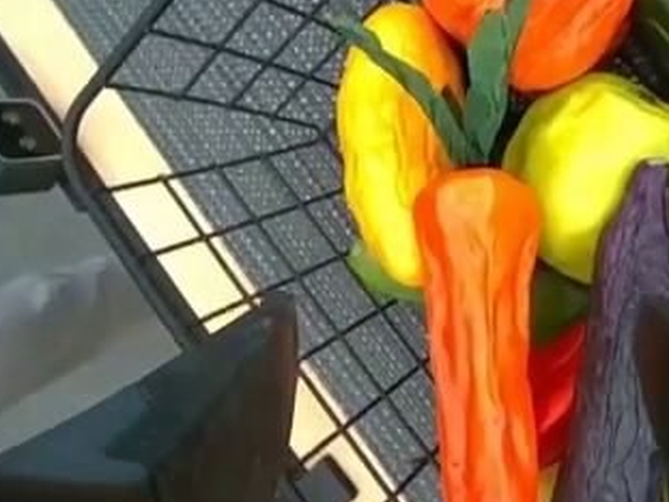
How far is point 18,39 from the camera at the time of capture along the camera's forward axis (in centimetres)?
41.9

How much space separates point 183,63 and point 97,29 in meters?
0.061

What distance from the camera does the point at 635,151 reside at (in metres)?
0.211

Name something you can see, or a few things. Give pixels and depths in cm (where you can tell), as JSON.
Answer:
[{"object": "yellow pepper", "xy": [379, 121], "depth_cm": 25.2}, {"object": "carrot", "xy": [485, 345], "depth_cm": 21.7}, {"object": "eggplant", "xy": [620, 371]}, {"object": "yellow-green fruit", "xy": [601, 162], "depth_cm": 21.4}]

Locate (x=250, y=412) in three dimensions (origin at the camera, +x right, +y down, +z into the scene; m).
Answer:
(-0.009, 0.018, 0.083)

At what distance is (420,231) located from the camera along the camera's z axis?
0.739ft

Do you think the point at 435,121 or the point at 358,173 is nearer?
the point at 435,121

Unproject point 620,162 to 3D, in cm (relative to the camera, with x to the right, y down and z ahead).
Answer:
(9.1, -2.8, 21.2)

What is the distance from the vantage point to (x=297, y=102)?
0.341 m

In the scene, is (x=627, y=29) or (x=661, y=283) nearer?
(x=661, y=283)

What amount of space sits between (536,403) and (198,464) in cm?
19.0

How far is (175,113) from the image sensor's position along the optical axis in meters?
0.375

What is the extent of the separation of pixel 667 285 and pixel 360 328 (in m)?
0.169

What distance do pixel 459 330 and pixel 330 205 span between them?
0.438ft

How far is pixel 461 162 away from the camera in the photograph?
0.223 metres

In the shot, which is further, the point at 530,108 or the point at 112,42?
the point at 112,42

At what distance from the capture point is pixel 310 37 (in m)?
0.332

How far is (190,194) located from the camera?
0.377m
